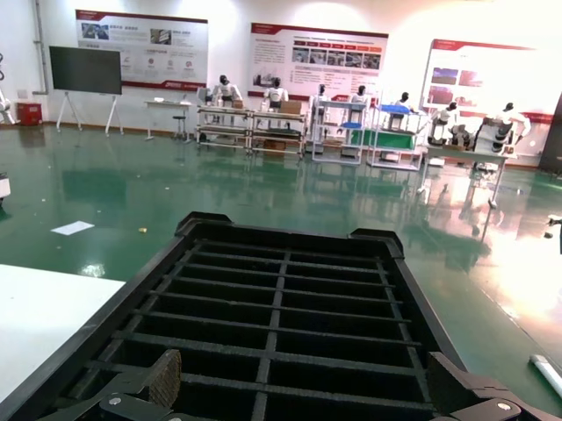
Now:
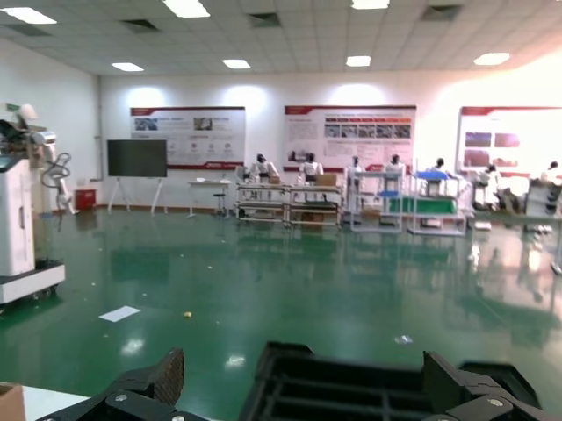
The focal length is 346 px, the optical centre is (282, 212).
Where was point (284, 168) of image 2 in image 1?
[248, 93]
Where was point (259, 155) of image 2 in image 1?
[222, 76]
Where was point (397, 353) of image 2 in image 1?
hidden
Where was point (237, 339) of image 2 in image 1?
hidden
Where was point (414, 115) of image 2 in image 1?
[385, 44]
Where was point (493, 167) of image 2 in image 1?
[454, 106]
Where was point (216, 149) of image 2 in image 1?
[176, 67]
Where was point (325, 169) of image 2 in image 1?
[290, 96]
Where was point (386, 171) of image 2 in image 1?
[352, 102]
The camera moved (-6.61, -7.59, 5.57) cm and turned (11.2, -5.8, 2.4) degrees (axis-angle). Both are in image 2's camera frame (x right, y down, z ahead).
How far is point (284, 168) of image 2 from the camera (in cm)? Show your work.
Match in image 1: (248, 93)
Lens distortion: small
With the camera's turn undone = (248, 93) rotated by (-11.2, 5.8, -2.4) degrees = (281, 166)
Shift in x = 281 - 284 = -3 px, too small to triangulate
Depth by eye ≈ 723.4 cm
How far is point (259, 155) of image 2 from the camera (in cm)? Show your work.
Match in image 1: (222, 76)
Lens distortion: small
With the camera's turn undone = (222, 76) rotated by (-11.2, 5.8, -2.4) degrees = (256, 152)
Shift in x = 256 - 259 = -3 px, too small to triangulate
Depth by eye ≈ 700.7 cm
